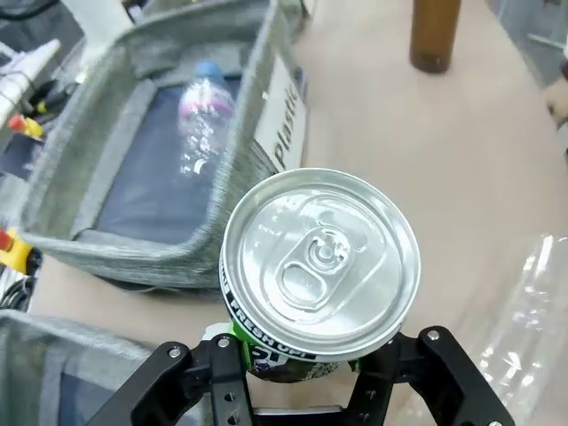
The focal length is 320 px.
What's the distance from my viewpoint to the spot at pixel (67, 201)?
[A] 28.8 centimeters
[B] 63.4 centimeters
[A] 28.8 centimeters

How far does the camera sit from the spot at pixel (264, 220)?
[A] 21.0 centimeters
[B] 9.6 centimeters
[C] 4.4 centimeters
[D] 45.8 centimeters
[B] 9.6 centimeters

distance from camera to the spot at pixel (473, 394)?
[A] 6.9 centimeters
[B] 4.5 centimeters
[A] 6.9 centimeters

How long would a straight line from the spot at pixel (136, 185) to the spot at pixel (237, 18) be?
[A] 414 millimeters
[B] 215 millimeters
[B] 215 millimeters

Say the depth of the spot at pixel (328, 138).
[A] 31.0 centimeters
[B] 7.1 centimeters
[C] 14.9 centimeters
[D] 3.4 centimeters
[A] 31.0 centimeters

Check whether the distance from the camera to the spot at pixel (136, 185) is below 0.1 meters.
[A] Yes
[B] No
[B] No

